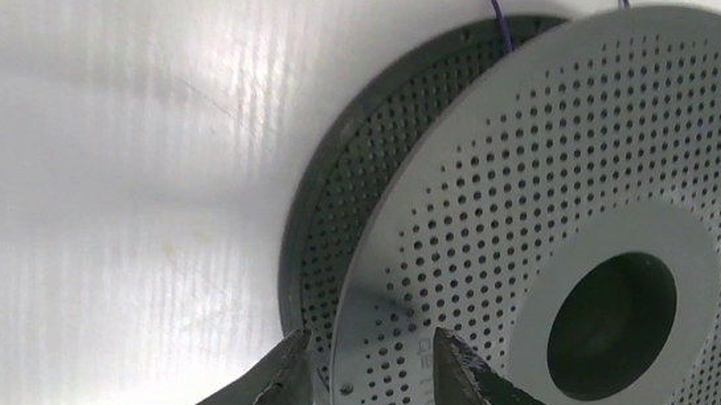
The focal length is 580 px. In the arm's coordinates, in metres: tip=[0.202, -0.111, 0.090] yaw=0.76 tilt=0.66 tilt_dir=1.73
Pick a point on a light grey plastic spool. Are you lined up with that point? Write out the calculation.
Light grey plastic spool: pixel (619, 163)
Going straight down, the gripper lands at: (356, 331)
Gap right in the picture ≈ 0.082 m
Gap up in the picture ≈ 0.042 m
Picture right, in the arm's axes = (cos(yaw), sin(yaw)) = (cos(0.76), sin(0.76)) = (0.725, 0.689)
Picture up, in the arm's axes = (-sin(yaw), cos(yaw)) = (-0.689, 0.725)
Move = gap right × picture right + gap up × picture up = 0.082 × (0.725, 0.689) + 0.042 × (-0.689, 0.725) = (0.031, 0.087) m
New position = tip + move = (0.202, -0.111) + (0.031, 0.087) = (0.233, -0.024) m
Length of the move = √(0.031² + 0.087²) = 0.092 m
Lined up (within 0.02 m)? 0.092 ≥ 0.02, so no
